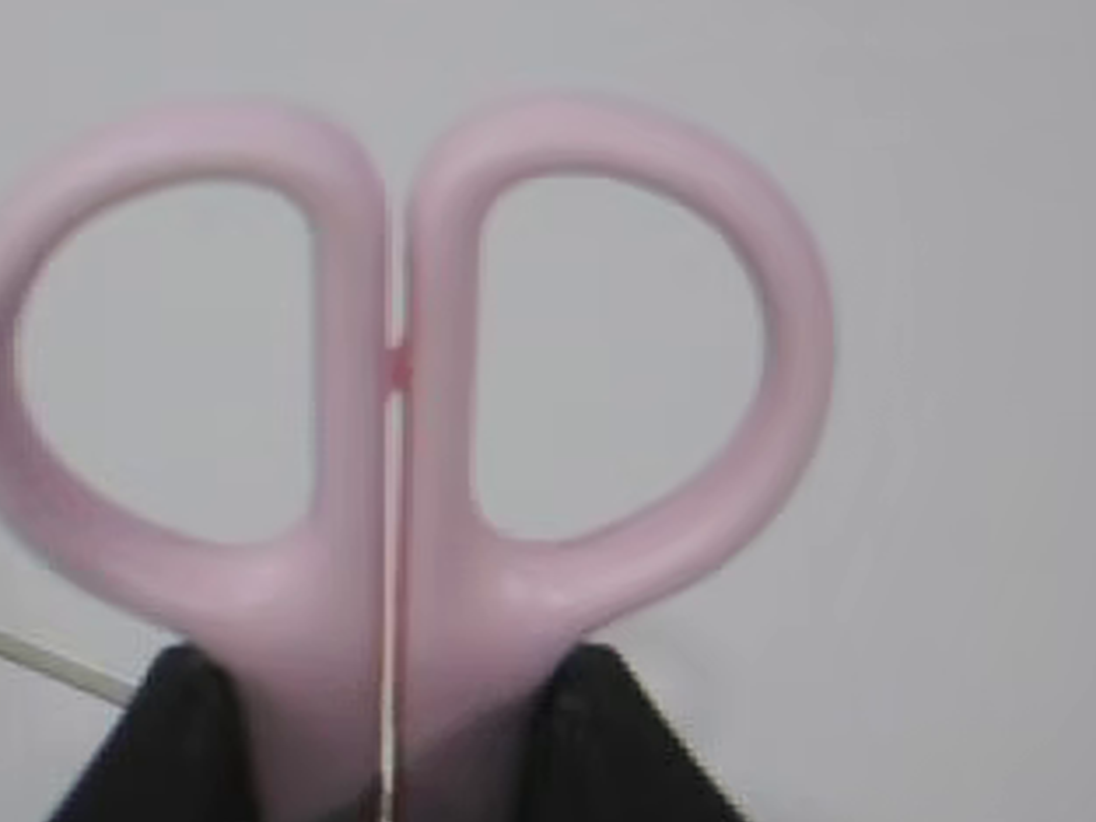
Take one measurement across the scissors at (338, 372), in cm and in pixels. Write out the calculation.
Real size ≈ 4.6 cm
Opposite edges: (65, 155), (632, 606)
Apparent size = sqrt((632 - 65)^2 + (606 - 155)^2) = 724 px
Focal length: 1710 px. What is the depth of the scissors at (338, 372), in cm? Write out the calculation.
Distance from the camera = focal length * real size / apparent size = 1710 * 4.6 / 724 = 10.9 cm
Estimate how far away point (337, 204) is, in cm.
9.9
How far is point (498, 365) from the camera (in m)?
0.38
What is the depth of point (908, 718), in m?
0.31
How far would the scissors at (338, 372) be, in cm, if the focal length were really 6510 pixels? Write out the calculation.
Distance from the camera = focal length * real size / apparent size = 6510 * 4.6 / 724 = 41.4 cm
